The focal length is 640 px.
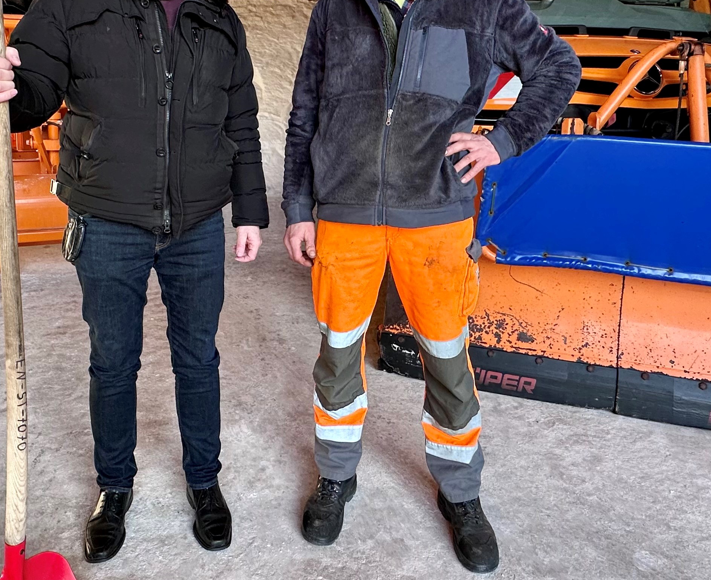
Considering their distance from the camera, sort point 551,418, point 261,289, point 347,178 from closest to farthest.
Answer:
point 347,178 → point 551,418 → point 261,289

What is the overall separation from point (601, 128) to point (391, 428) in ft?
5.28

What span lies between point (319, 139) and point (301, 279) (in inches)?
104

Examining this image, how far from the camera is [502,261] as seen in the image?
2.64 meters

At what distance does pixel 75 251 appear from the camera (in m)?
1.78

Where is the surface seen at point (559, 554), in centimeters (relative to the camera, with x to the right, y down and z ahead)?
(60, 77, 207)

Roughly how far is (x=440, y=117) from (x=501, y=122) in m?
0.23

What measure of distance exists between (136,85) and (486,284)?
168 centimetres

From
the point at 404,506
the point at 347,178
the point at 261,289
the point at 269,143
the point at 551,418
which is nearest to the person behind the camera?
the point at 347,178

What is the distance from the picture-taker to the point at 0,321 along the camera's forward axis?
3.54m

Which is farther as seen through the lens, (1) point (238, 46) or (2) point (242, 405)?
(2) point (242, 405)

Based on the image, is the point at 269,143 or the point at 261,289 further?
the point at 269,143

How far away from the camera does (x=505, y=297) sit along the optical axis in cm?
278

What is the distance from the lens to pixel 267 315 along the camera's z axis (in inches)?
152

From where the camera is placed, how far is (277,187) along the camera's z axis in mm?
7646

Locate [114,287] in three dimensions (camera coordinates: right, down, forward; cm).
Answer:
(-70, -1, 183)

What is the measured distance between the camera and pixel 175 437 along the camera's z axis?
8.63 feet

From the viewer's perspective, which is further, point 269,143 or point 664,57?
point 269,143

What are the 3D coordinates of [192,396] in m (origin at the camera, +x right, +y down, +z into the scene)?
(-0.52, 0.32, 2.06)

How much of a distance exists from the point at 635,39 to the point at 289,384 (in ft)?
8.37

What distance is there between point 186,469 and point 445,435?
0.83m

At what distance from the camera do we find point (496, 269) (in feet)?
9.10

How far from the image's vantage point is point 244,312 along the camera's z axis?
12.7ft
